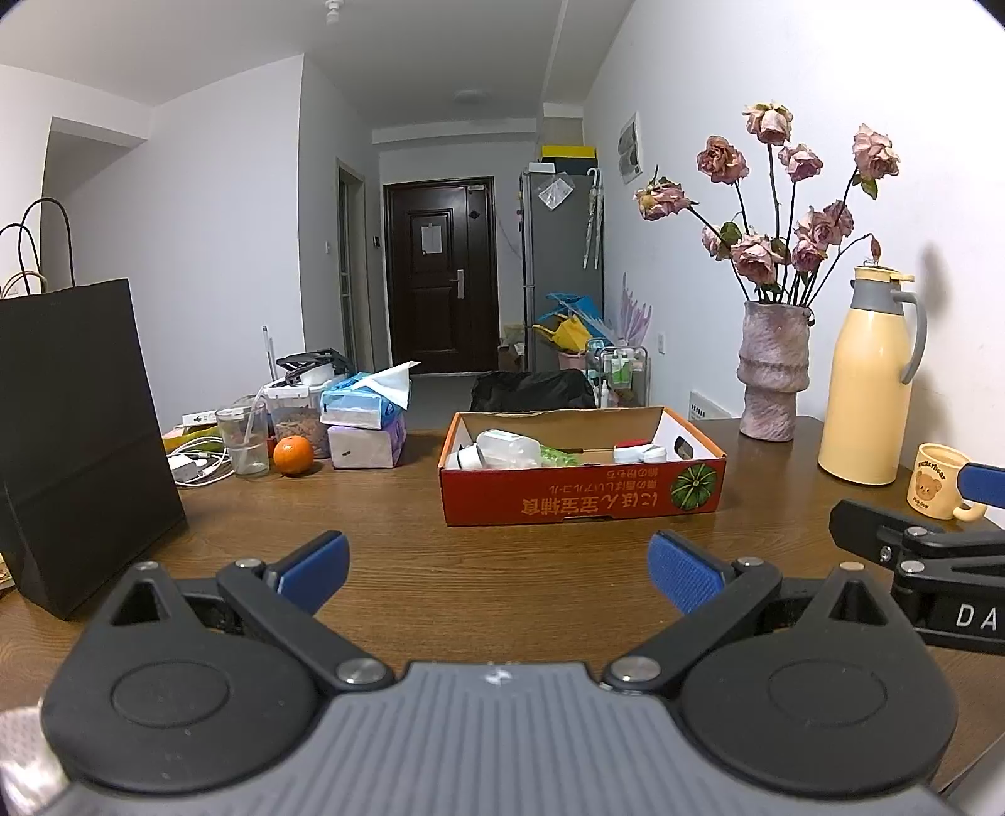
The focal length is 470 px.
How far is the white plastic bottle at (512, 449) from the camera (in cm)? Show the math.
Actual size ≈ 8.1 cm
Edges: (478, 449), (540, 449)
Apparent size = 540 - 478 = 62 px
Depth = focal length × actual size / apparent size = 470 × 8.1 / 62 = 61.4 cm
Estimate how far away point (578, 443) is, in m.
0.728
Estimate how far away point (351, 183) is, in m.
3.725
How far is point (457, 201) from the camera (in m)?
4.559
